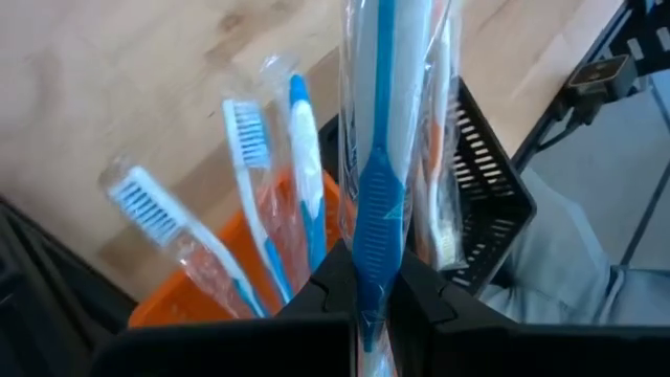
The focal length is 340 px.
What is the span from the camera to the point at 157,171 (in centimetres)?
19.7

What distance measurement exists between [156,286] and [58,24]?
0.494 ft

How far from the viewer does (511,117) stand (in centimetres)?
33.0

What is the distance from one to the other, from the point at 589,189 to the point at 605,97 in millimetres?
1799

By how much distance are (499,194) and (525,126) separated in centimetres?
11.8

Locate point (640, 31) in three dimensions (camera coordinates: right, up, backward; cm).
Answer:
(56.2, 29.7, -62.5)

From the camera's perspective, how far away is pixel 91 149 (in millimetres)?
183

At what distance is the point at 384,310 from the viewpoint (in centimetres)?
8.1

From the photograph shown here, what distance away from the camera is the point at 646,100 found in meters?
2.048

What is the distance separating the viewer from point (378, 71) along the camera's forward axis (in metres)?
0.067

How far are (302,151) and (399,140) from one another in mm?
86

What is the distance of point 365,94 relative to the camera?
6.8 cm

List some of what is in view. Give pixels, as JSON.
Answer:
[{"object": "black plastic mesh basket", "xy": [484, 189]}, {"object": "clear wrapper", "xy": [374, 183]}]

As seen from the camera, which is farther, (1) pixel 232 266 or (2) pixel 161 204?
(1) pixel 232 266

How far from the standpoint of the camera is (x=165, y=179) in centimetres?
19.8

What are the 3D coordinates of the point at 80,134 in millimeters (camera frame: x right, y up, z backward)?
(-139, 31, -181)

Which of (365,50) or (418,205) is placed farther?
(418,205)

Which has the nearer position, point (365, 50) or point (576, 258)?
point (365, 50)
